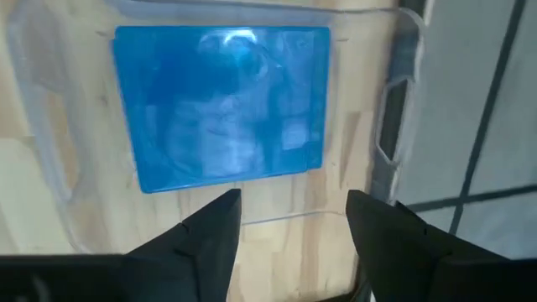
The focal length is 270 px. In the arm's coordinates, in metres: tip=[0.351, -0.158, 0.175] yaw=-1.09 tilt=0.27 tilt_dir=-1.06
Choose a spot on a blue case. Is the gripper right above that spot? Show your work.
Blue case: pixel (222, 85)
Where the gripper would land: (238, 117)
Error right in the image ≈ -0.012 m
Error up in the image ≈ 0.029 m
Image right, in the arm's axes = (cos(yaw), sin(yaw)) = (cos(-1.09), sin(-1.09)) = (0.462, -0.887)
Image up, in the arm's axes = (-sin(yaw), cos(yaw)) = (0.887, 0.462)
Move = error right · image right + error up · image up = -0.012 · (0.462, -0.887) + 0.029 · (0.887, 0.462) = (0.020, 0.024) m
Target = tip + move = (0.351, -0.158) + (0.020, 0.024) = (0.371, -0.134) m
Length of the move = √(0.020² + 0.024²) = 0.031 m
Lined up (within 0.02 m)? 0.031 ≥ 0.02, so no
